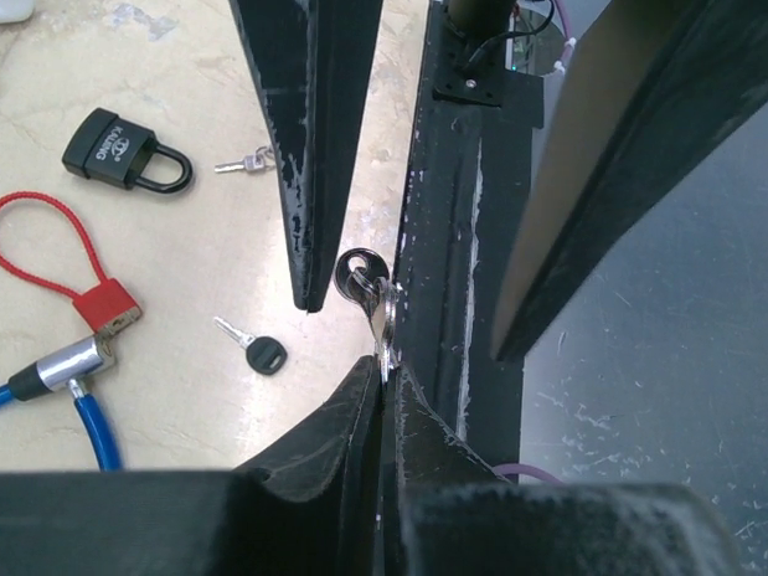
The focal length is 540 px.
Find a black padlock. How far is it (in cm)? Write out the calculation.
Pixel: (111, 148)
Endpoints: (119, 185), (145, 127)
Apparent span = sqrt((145 - 119)^2 + (185 - 127)^2) = 64 px
True span ≈ 5.2 cm
Distance from the camera = focal length * true span / apparent span = 540 * 5.2 / 64 = 43.9 cm
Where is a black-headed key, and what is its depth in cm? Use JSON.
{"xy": [264, 351], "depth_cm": 39.7}
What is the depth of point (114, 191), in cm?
42.6
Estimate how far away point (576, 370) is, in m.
0.435
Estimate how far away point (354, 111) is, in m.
0.095
